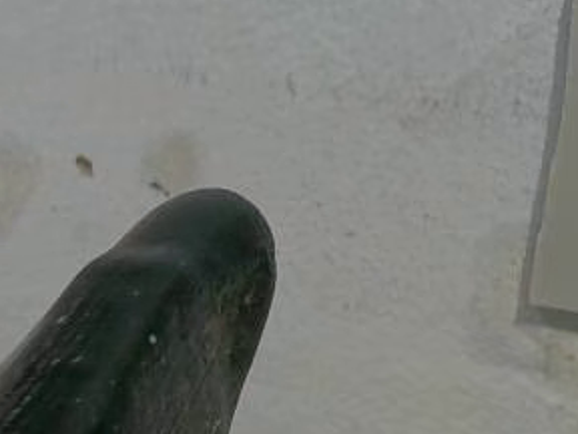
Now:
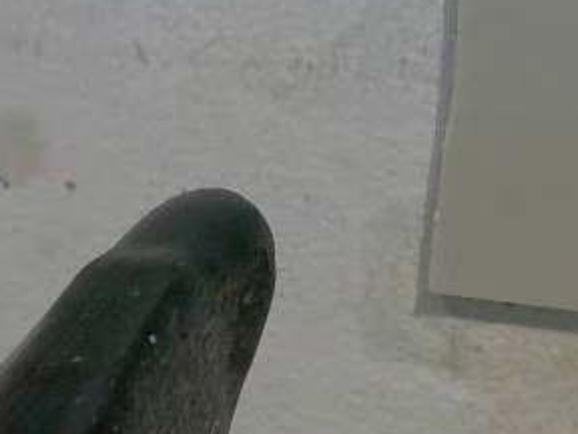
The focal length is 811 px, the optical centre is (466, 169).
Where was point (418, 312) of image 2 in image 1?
[518, 321]
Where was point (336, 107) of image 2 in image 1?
[456, 139]
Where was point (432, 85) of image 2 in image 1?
[541, 123]
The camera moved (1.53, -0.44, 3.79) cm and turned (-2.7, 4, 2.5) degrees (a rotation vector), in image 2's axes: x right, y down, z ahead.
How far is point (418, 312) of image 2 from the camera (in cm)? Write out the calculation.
In image 1: (518, 321)
Lens distortion: small
Without the rotation = (518, 321) rotated by (2.7, -4, -2.5) degrees = (467, 280)
Disparity in x = 467 − 418 = 49 px
Pixels from centre = 467 − 466 = 1 px
Depth = (focal length × move right − pixels from centre × move ahead) ÷ disparity = (811 × 1.53 − 1 × 3.79) ÷ 49 = (1240.83 − 3.79) ÷ 49 = 1237.04 ÷ 49 = 25.2 cm
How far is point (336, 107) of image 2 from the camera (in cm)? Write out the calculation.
In image 1: (456, 139)
Lens distortion: small
Without the rotation = (456, 139) rotated by (2.7, -4, -2.5) degrees = (397, 102)
Disparity in x = 397 − 336 = 61 px
Pixels from centre = 397 − 466 = -69 px
Depth = (focal length × move right − pixels from centre × move ahead) ÷ disparity = (811 × 1.53 − (-69) × 3.79) ÷ 61 = (1240.83 − (-261.51)) ÷ 61 = 1502.34 ÷ 61 = 24.6 cm
